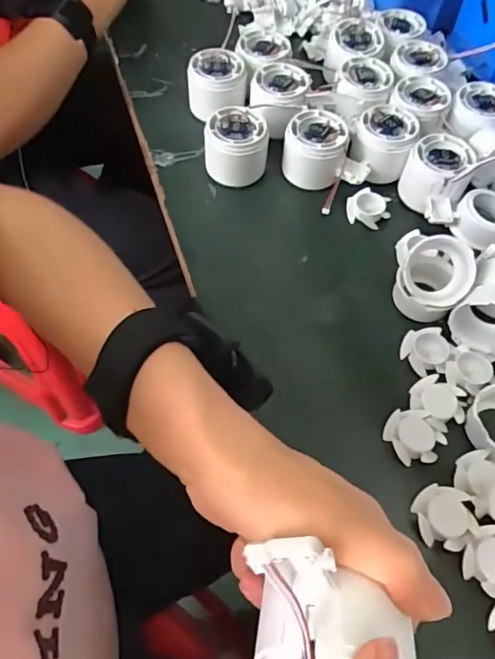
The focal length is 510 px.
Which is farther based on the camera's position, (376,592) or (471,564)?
(471,564)

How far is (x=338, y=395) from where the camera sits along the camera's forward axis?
15.60 inches

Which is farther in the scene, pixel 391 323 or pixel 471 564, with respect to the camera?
pixel 391 323

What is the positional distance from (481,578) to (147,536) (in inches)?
12.37

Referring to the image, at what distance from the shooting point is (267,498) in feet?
0.620

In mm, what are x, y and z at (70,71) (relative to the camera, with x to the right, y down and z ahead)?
(-180, -262, 519)

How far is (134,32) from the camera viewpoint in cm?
72.3

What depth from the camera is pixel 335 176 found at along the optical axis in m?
0.484

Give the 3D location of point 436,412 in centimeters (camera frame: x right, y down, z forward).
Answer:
(14.0, 6.1, 37.8)

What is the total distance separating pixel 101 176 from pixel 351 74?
0.580m

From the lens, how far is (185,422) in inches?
8.46

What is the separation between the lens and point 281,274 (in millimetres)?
451

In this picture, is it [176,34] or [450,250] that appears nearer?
[450,250]

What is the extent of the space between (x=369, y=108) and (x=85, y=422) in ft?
2.848

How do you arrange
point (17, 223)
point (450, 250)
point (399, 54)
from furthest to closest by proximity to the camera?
point (399, 54), point (450, 250), point (17, 223)

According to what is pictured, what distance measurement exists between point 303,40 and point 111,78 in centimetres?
23.1

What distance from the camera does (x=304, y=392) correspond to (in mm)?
398

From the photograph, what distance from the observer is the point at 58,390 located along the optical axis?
1.027 metres

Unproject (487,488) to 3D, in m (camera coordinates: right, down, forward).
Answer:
(0.157, 0.105, 0.335)

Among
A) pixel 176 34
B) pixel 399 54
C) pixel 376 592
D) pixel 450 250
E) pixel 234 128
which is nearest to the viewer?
pixel 376 592

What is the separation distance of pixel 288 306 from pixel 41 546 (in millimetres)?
263

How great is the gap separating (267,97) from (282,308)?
0.704ft

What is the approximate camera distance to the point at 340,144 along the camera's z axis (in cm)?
46.4
